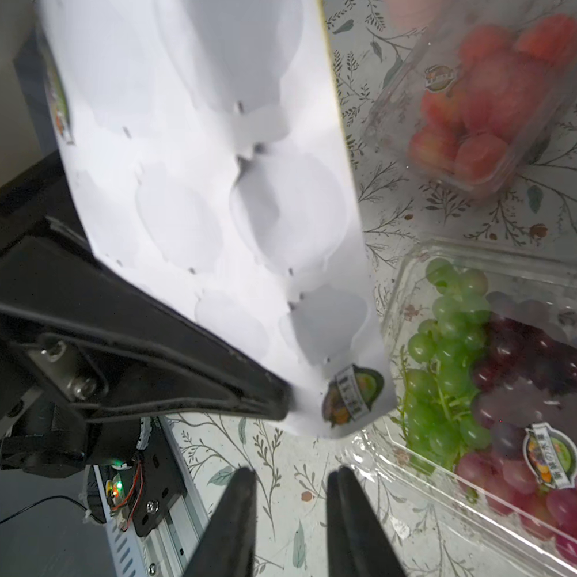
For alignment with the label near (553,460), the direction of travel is right.
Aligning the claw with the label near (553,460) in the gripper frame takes 11.1cm right and 5.7cm down.
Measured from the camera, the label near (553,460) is 16.8cm away.
